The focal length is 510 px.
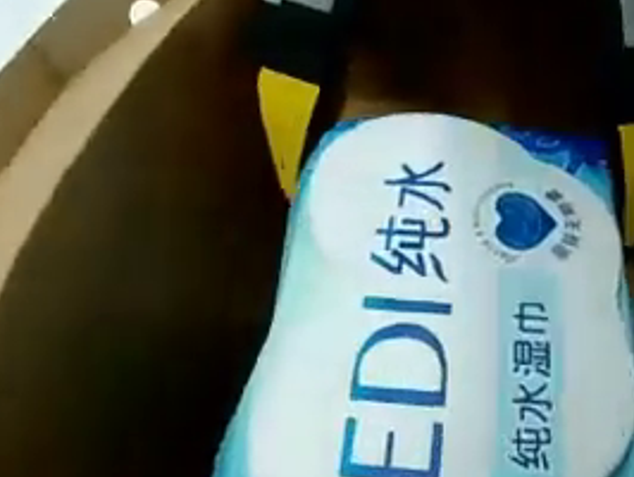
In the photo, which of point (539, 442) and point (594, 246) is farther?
point (594, 246)

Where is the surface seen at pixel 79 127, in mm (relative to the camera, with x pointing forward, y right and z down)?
(121, -63, -31)

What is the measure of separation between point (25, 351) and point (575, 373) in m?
0.104

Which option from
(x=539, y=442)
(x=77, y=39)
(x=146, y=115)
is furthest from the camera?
(x=77, y=39)

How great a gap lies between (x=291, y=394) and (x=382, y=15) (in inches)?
6.66

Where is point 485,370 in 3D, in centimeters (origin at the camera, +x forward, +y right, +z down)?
(8.4, 3.0, 2.3)

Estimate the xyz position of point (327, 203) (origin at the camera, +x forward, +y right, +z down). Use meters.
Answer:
(0.116, 0.002, -0.008)

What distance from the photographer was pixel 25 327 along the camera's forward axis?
0.276ft

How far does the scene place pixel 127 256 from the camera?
0.114 m

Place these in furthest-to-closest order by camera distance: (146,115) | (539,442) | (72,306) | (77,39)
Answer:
1. (77,39)
2. (146,115)
3. (72,306)
4. (539,442)

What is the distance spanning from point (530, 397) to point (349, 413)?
0.033 meters

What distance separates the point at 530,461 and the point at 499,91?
18.0cm

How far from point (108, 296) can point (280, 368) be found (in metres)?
0.044

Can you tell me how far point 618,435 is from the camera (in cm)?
7.3

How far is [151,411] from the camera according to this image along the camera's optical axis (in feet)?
0.378

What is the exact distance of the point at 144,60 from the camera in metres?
0.123

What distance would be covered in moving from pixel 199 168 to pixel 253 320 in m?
0.054

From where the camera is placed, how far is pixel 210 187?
14.8cm

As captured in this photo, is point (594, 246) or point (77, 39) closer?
point (594, 246)

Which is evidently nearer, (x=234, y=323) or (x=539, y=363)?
(x=539, y=363)

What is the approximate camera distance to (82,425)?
94 mm

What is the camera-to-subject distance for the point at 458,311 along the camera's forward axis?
92mm

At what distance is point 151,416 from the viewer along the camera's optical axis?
11.5 centimetres
